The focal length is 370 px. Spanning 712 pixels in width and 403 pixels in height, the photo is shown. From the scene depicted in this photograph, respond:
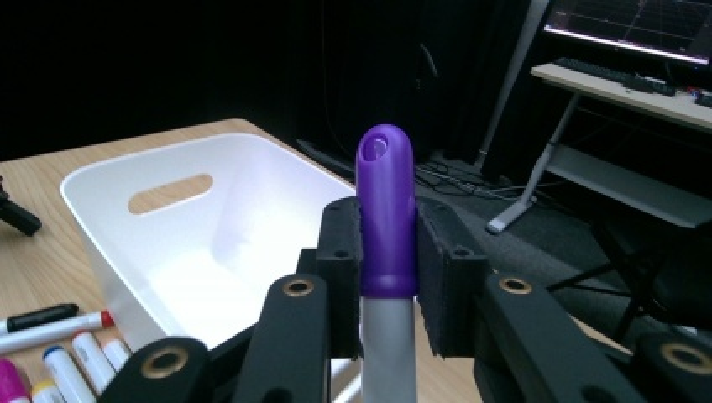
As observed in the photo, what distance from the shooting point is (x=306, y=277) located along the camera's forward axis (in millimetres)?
71

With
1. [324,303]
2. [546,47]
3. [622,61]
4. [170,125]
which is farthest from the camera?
[546,47]

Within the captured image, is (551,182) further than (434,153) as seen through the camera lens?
No

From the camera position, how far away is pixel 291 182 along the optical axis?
1.208 ft

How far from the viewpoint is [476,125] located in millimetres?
2131

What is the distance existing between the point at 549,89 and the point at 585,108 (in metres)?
0.19

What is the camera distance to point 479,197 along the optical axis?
197.9cm

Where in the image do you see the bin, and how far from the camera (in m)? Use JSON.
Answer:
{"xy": [126, 234], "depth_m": 0.331}

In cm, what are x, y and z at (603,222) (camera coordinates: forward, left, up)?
(110.4, -75.6, -6.4)

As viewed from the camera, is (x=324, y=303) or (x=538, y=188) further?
(x=538, y=188)

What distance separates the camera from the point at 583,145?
5.637 ft

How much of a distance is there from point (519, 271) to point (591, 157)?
0.70m

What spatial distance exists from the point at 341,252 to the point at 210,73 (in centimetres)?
140.4

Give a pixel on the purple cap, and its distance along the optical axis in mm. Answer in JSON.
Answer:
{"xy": [387, 215], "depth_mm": 97}

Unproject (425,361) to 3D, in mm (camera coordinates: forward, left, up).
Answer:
(359, -69, -158)

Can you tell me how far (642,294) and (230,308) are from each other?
1005 mm

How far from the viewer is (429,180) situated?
6.674 ft

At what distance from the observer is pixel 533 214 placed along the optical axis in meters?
1.92

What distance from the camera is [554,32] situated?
1.59 m
